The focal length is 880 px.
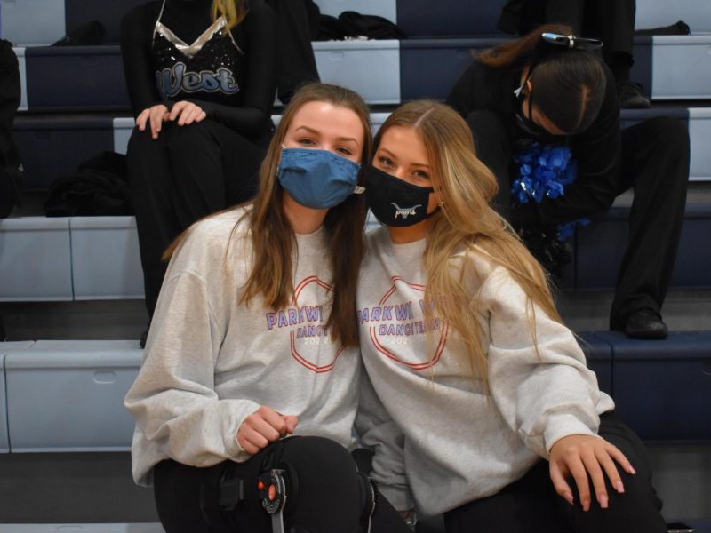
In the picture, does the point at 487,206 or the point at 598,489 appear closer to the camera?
the point at 598,489

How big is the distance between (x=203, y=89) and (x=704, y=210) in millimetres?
1319

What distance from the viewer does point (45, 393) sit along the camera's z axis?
1955mm

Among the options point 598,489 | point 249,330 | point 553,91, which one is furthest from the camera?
point 553,91

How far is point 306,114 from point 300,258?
25 centimetres

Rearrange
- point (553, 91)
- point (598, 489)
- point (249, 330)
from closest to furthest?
point (598, 489) → point (249, 330) → point (553, 91)

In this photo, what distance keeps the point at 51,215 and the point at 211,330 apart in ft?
3.60

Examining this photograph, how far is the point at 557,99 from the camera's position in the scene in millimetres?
2037

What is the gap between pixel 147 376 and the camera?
138cm

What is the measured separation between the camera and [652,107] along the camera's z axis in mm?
2930

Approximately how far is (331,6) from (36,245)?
5.60 feet

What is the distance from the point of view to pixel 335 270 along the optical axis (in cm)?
151

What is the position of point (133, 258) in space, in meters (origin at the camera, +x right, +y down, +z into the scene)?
(-0.56, -0.02, 2.22)

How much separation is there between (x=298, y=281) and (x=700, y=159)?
5.18 feet

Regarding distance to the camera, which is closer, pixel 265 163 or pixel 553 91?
pixel 265 163

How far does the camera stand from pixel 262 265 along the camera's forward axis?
144 centimetres

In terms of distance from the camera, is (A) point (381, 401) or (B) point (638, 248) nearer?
(A) point (381, 401)

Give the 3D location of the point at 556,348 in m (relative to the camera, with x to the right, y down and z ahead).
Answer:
(0.32, 0.13, 1.38)

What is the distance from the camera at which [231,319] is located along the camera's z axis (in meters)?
1.44

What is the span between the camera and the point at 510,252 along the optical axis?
1477mm

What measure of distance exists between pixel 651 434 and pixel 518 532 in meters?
0.70

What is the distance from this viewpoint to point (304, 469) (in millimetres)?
1222

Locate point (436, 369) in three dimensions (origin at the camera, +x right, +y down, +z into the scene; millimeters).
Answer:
(134, 171, 1450)
